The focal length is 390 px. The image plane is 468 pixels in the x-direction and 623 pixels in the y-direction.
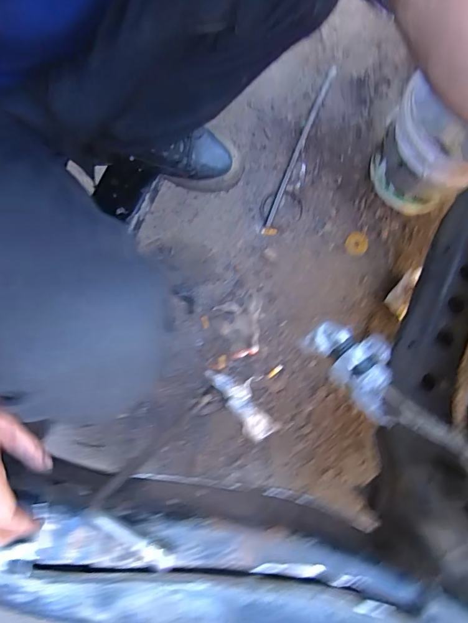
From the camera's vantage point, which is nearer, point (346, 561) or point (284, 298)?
point (346, 561)

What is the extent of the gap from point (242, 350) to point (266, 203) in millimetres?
400

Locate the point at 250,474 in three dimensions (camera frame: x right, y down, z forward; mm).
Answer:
(39, 385, 935)

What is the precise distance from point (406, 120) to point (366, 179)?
0.23 m

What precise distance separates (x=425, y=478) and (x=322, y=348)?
219 millimetres

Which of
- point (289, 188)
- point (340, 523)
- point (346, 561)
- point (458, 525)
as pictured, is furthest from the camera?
point (289, 188)

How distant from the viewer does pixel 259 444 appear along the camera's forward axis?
963 mm

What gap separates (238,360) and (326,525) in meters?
0.50

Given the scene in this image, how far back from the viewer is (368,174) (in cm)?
106.2

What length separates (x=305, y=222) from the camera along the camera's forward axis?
41.53 inches

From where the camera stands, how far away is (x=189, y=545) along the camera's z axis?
0.41 meters

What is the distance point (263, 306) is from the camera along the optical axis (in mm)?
1015

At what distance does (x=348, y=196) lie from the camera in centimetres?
106.0

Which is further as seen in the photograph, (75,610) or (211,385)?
(211,385)

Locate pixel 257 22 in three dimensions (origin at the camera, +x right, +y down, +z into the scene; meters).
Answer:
(0.018, -0.229, 0.312)

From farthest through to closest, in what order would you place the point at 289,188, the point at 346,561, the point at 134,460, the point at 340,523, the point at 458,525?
the point at 289,188, the point at 134,460, the point at 340,523, the point at 458,525, the point at 346,561

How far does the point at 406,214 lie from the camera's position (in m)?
1.05

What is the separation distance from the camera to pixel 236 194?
107.7 cm

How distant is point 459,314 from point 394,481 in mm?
299

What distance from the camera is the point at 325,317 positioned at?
1.01 metres

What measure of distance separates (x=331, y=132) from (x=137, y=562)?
1.09 meters

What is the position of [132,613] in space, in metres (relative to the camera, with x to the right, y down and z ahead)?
(-0.103, 0.307, 0.400)

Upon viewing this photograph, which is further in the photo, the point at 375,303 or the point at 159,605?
the point at 375,303
